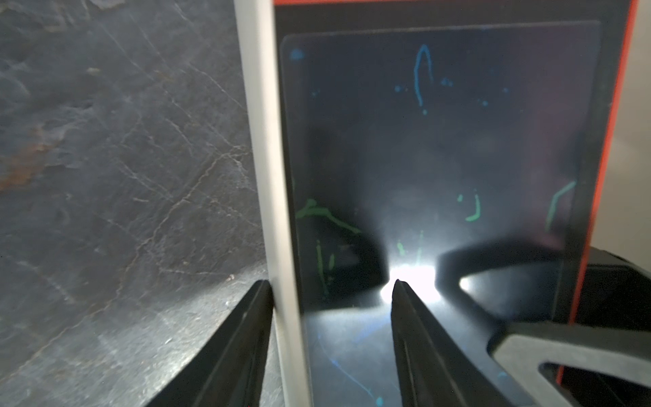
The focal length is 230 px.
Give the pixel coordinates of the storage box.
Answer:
[268,176]

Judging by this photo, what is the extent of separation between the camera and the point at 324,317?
0.10 m

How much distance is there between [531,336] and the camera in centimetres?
8.6

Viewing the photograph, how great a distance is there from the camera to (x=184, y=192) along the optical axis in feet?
0.33

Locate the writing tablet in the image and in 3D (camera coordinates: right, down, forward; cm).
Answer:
(440, 140), at (4.7, -2.2, 9.3)

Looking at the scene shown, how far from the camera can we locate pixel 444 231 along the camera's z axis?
0.326 ft

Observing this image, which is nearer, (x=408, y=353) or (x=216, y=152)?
(x=408, y=353)

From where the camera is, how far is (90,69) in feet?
0.28

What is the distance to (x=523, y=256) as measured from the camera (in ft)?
0.34

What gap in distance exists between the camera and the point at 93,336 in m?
0.09

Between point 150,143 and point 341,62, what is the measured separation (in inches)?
3.28

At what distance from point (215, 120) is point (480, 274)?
0.451 ft

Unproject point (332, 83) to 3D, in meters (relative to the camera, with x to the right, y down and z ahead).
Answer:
(0.002, -0.039, 0.082)

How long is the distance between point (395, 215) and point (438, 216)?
2.0 cm

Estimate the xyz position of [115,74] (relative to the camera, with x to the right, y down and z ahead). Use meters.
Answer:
(-0.083, -0.046, 0.090)

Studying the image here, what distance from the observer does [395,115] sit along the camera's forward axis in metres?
0.09

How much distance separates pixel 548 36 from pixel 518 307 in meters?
0.11
